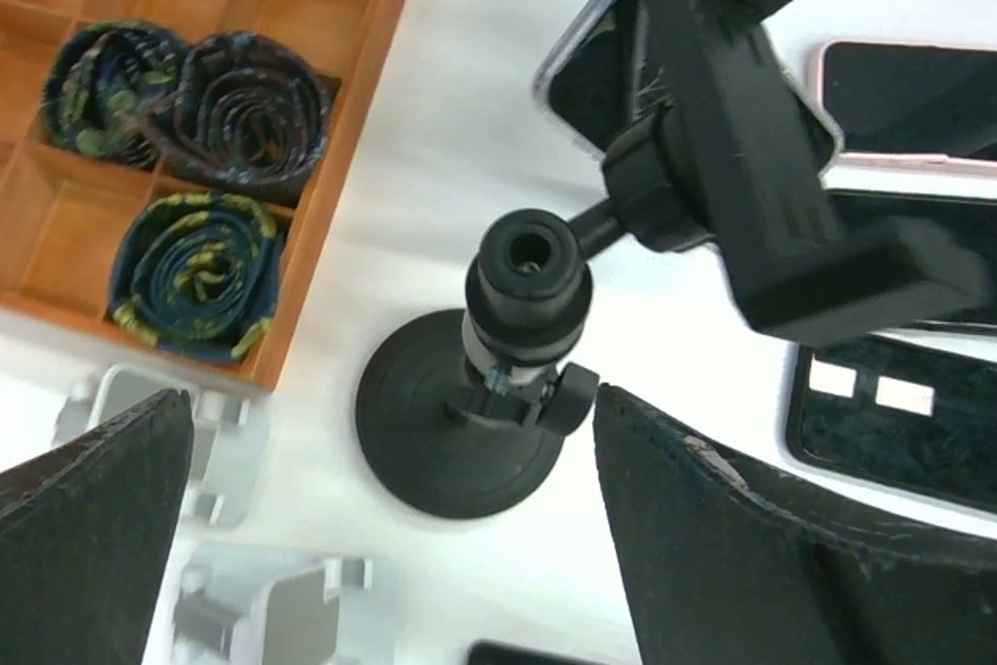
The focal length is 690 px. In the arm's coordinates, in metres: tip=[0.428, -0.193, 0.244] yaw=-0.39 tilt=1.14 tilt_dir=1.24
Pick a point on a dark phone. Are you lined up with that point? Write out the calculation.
Dark phone: pixel (954, 443)
Going straight down, the gripper lands at: (445, 456)
Gap right in the image ≈ 0.257 m
Gap up in the image ≈ 0.004 m
Image right, in the arm's axes = (cos(yaw), sin(yaw)) = (cos(-0.39), sin(-0.39)) = (0.925, -0.380)
Image up, in the arm's axes = (-sin(yaw), cos(yaw)) = (0.380, 0.925)
Move = gap right × image right + gap up × image up = 0.257 × (0.925, -0.380) + 0.004 × (0.380, 0.925) = (0.239, -0.094) m
Goal = tip + move = (0.428, -0.193) + (0.239, -0.094) = (0.667, -0.287) m
Length of the move = √(0.239² + (-0.094)²) = 0.257 m
Lined up (within 0.02 m)? 0.257 ≥ 0.02, so no
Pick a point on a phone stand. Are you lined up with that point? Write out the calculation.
Phone stand: pixel (456, 445)
Going straight down, the gripper lands at: (445, 456)
Gap right in the image ≈ 0.006 m
Gap up in the image ≈ 0.006 m
Image right, in the arm's axes = (cos(yaw), sin(yaw)) = (cos(-0.39), sin(-0.39)) = (0.925, -0.380)
Image up, in the arm's axes = (-sin(yaw), cos(yaw)) = (0.380, 0.925)
Move = gap right × image right + gap up × image up = 0.006 × (0.925, -0.380) + 0.006 × (0.380, 0.925) = (0.008, 0.003) m
Goal = tip + move = (0.428, -0.193) + (0.008, 0.003) = (0.436, -0.190) m
Length of the move = √(0.008² + 0.003²) = 0.009 m
Lined up (within 0.02 m)? 0.009 < 0.02, so yes
